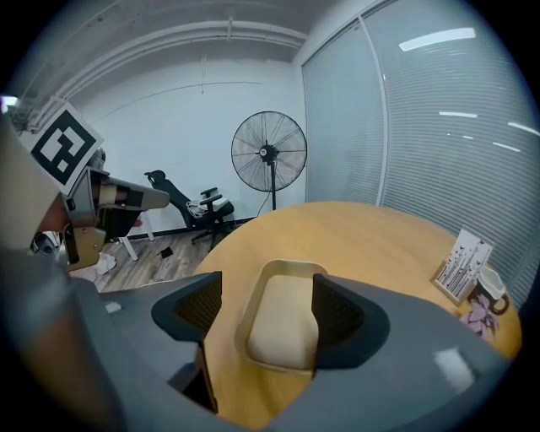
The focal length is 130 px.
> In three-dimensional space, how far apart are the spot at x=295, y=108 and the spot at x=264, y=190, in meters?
1.3 metres
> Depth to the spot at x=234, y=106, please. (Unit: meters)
1.3 metres
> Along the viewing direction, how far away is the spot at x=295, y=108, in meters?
1.5 metres
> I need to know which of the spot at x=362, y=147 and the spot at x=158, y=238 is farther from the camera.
the spot at x=158, y=238
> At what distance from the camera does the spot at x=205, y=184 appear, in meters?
1.6 metres
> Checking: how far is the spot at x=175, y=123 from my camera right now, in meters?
1.2 metres
